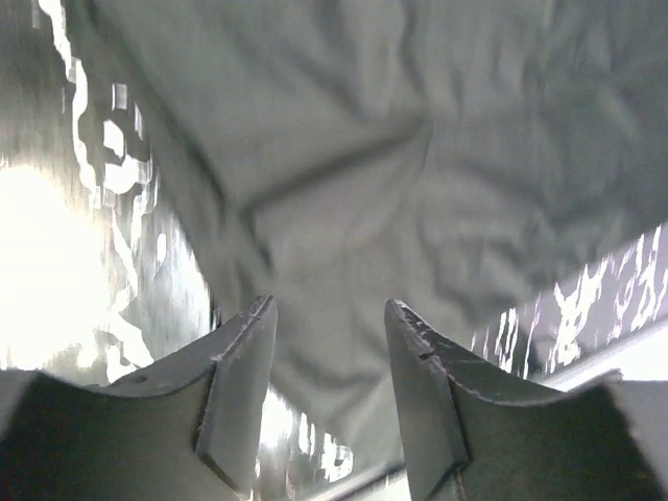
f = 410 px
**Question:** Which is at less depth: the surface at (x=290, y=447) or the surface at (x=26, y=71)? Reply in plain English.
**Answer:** Comparing the surface at (x=290, y=447) and the surface at (x=26, y=71), the smaller distance from the camera belongs to the surface at (x=26, y=71).

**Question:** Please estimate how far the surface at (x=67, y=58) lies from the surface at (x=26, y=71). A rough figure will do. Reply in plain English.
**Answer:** Between the surface at (x=67, y=58) and the surface at (x=26, y=71), the distance is 19mm.

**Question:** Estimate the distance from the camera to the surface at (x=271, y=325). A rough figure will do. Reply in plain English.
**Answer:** The surface at (x=271, y=325) is at a depth of 136mm.

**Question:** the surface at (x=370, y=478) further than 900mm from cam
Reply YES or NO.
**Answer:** NO.

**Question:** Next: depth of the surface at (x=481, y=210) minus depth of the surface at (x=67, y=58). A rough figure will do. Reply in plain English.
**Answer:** The difference in camera distance, the surface at (x=481, y=210) minus the surface at (x=67, y=58), is 160mm.

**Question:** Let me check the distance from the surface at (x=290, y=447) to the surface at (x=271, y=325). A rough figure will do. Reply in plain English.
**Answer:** A straight line from the surface at (x=290, y=447) to the surface at (x=271, y=325) would be 259mm long.

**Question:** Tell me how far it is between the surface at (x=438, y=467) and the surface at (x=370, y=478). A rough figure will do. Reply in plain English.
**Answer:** The 3D distance between the surface at (x=438, y=467) and the surface at (x=370, y=478) comes to 394mm.

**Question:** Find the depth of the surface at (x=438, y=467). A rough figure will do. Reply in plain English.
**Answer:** Relative to the camera, the surface at (x=438, y=467) sits at a depth of 71mm.

